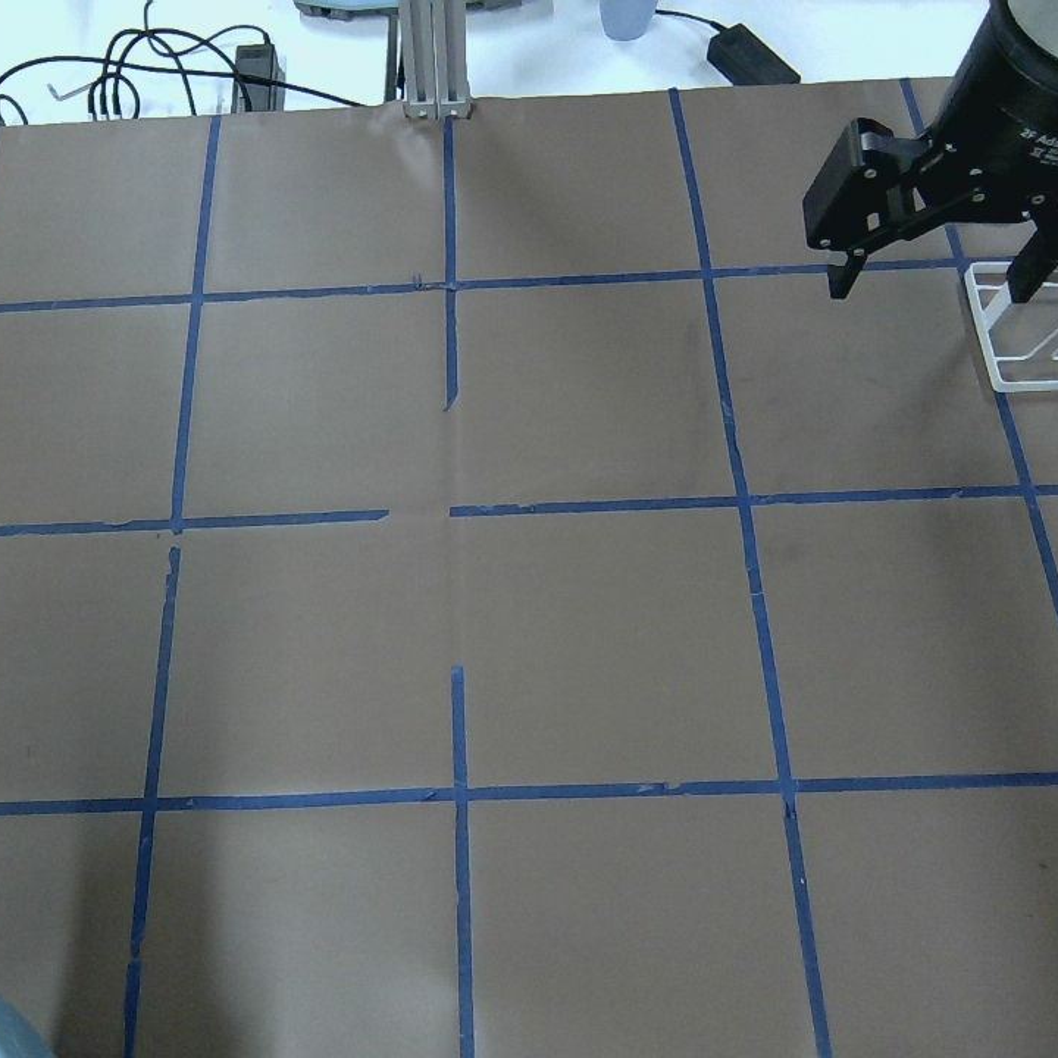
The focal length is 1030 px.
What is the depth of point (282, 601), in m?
0.861
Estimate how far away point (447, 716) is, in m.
0.807
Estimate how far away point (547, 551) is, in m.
0.864
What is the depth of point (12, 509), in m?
0.909
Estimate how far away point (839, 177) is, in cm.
46.9
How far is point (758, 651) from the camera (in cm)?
82.0
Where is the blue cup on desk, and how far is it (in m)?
(622, 19), 1.182 m
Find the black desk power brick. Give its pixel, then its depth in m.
(733, 50), 1.166 m
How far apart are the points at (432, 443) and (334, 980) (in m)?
0.443
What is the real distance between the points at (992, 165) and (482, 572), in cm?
51.6
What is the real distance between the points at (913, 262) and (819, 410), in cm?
18.9
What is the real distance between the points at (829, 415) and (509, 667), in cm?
36.6
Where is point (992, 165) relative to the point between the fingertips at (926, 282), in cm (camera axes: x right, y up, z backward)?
-3.1, 1.9, 12.1
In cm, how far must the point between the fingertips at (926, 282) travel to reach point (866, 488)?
36.1
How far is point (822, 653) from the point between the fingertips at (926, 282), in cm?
36.3
